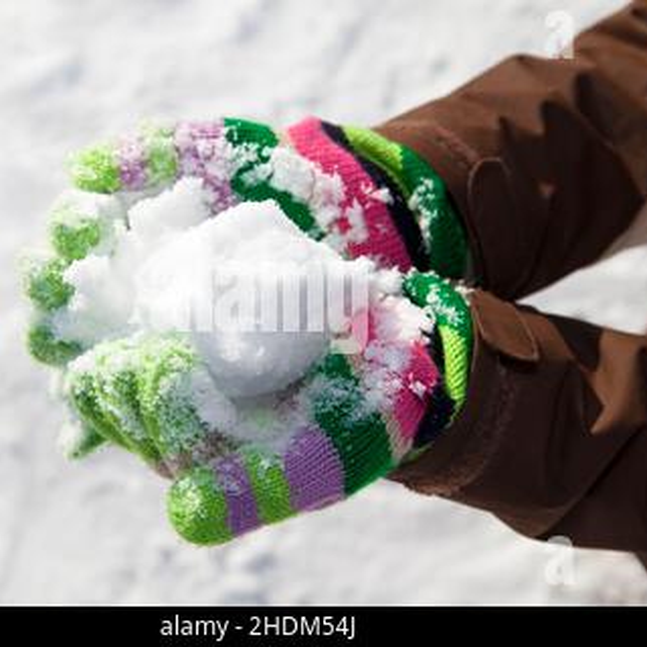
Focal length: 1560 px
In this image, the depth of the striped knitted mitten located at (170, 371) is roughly 65 cm.
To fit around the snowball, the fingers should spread 14 cm.
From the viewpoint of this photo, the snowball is 65 cm away.
